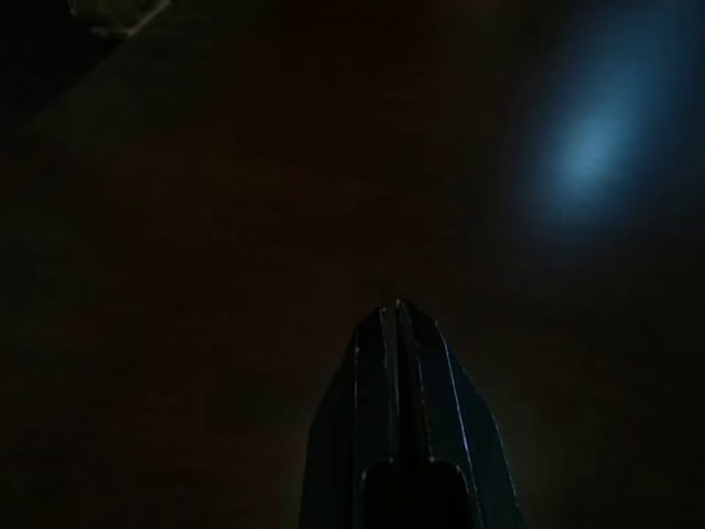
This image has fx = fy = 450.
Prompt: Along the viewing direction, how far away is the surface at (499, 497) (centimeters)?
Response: 6.3 centimeters

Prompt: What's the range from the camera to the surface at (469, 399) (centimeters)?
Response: 7.8 centimeters

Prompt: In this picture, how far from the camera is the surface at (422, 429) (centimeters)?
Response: 6.7 centimeters

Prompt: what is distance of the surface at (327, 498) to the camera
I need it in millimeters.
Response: 63 millimeters

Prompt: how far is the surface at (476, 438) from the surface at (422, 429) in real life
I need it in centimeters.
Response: 1.0 centimeters

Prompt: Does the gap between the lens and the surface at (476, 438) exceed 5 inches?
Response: Nope

